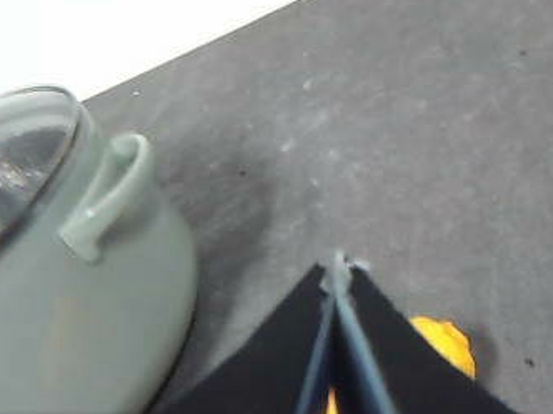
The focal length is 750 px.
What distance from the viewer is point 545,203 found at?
394mm

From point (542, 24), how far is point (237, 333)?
0.994 feet

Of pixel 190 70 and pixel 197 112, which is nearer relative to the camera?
pixel 197 112

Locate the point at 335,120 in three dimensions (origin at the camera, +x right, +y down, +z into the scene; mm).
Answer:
(45, -66, 565)

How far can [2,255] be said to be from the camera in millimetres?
355

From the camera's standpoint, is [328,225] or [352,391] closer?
[352,391]

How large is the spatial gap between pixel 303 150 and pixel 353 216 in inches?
4.11

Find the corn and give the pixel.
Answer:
(445,345)

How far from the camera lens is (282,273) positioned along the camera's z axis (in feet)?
1.534

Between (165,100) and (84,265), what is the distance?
0.398 metres

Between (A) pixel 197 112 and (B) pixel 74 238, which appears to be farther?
(A) pixel 197 112

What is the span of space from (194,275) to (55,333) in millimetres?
105

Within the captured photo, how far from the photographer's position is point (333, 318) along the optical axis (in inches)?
4.31

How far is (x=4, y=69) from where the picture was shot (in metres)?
0.845

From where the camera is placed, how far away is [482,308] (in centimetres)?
36.8

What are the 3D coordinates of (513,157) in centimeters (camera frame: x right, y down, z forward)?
(14.1, -2.9, 43.5)

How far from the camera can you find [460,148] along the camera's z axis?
465 mm

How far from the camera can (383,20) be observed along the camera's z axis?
25.50 inches
